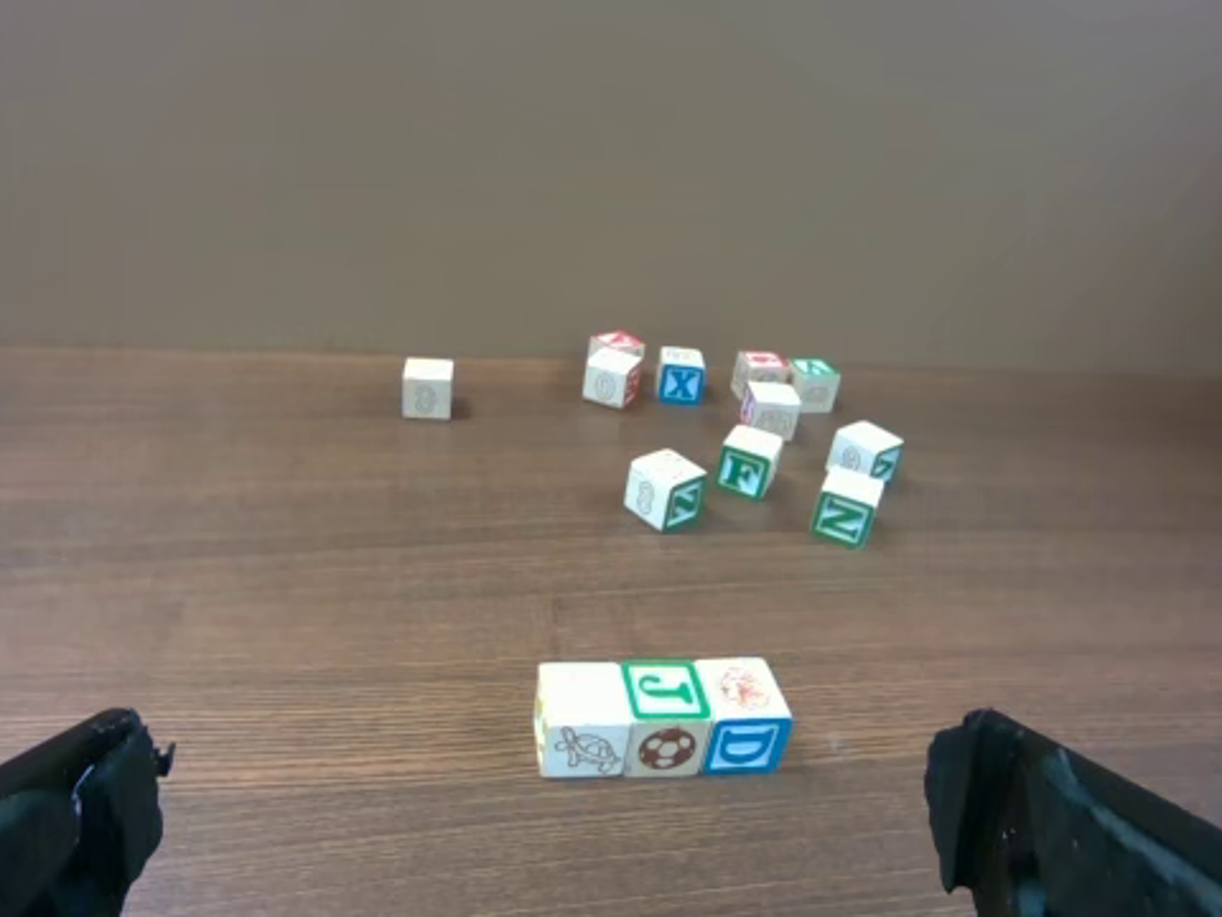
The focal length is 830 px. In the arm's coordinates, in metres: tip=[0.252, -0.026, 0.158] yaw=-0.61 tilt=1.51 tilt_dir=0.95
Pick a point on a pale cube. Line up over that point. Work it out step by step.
Pale cube: at (584, 709)
Going straight down, the gripper lands: below the image
Gap right in the image ≈ 0.024 m
Gap up in the image ≈ 0.149 m
Image right, in the arm's axes = (cos(yaw), sin(yaw)) = (cos(-0.61), sin(-0.61)) = (0.820, -0.573)
Image up, in the arm's axes = (-sin(yaw), cos(yaw)) = (0.573, 0.820)
Move = gap right × image right + gap up × image up = 0.024 × (0.820, -0.573) + 0.149 × (0.573, 0.820) = (0.105, 0.108) m
New position = tip + move = (0.252, -0.026) + (0.105, 0.108) = (0.357, 0.082) m
Distance to move = √(0.105² + 0.108²) = 0.151 m
Already lined up (within 0.02 m)? 0.151 ≥ 0.02, so no
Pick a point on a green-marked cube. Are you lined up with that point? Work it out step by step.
Green-marked cube: at (752, 447)
Going straight down, the gripper lands: below the image
Gap right in the image ≈ 0.128 m
Gap up in the image ≈ 0.358 m
Image right, in the arm's axes = (cos(yaw), sin(yaw)) = (cos(-0.61), sin(-0.61)) = (0.820, -0.573)
Image up, in the arm's axes = (-sin(yaw), cos(yaw)) = (0.573, 0.820)
Move = gap right × image right + gap up × image up = 0.128 × (0.820, -0.573) + 0.358 × (0.573, 0.820) = (0.310, 0.220) m
New position = tip + move = (0.252, -0.026) + (0.310, 0.220) = (0.562, 0.194) m
Distance to move = √(0.310² + 0.220²) = 0.380 m
Lined up (within 0.02 m)? 0.380 ≥ 0.02, so no
